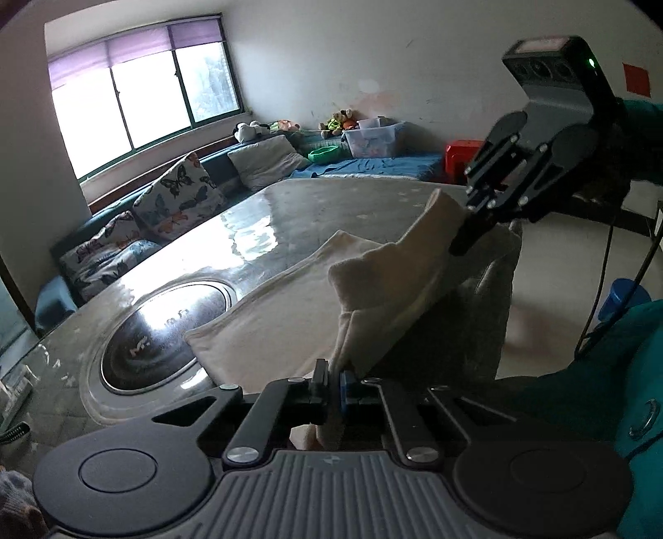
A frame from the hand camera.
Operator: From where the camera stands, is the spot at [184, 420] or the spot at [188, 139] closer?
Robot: the spot at [184, 420]
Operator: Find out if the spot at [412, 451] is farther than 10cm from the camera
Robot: no
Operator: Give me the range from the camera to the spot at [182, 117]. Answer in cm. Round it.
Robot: approx. 253cm
